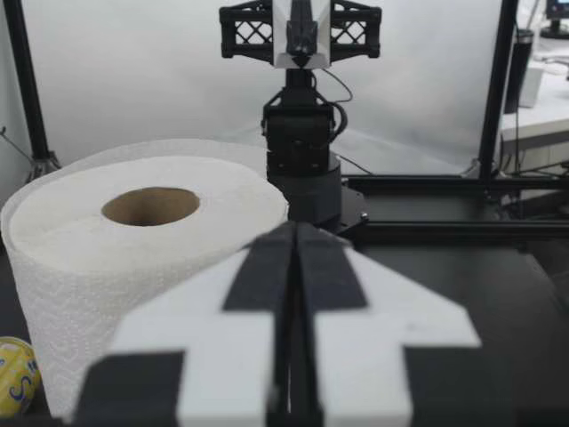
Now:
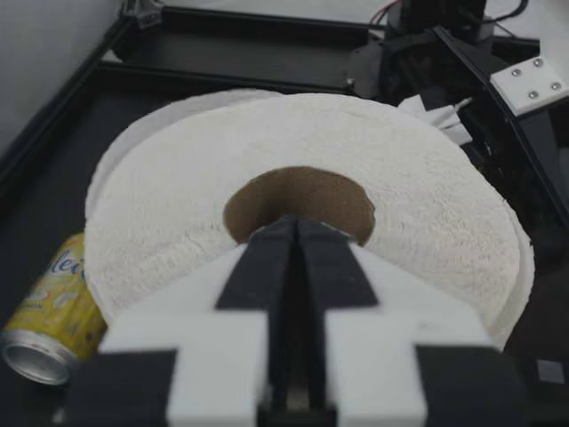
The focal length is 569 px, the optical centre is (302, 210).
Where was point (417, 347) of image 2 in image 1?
on the gripper
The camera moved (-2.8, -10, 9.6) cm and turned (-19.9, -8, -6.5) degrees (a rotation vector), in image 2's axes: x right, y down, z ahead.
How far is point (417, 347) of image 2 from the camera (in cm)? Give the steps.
Same point in image 1: it moves with the camera, so can't triangulate
Depth ≈ 6.5 cm
